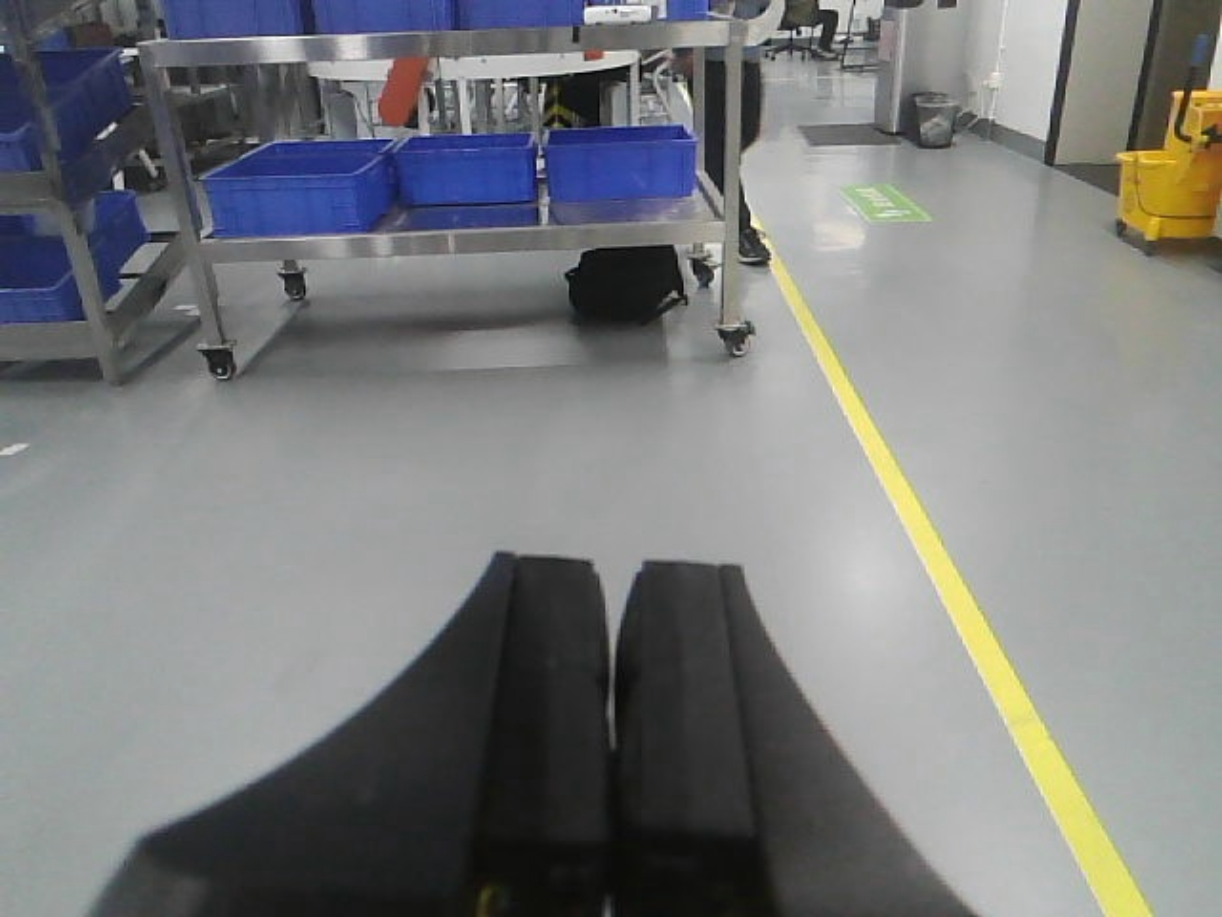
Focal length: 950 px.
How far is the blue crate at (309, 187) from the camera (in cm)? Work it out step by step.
Real span: about 49.7 cm
Edge pixels: (207, 191), (394, 185)
Span in the image = sqrt((394 - 207)^2 + (191 - 185)^2) = 187 px
Distance from the camera = focal length * real span / span in the image = 950 * 49.7 / 187 = 252.5 cm
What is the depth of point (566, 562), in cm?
11.7
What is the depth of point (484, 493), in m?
1.968
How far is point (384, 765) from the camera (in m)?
0.079
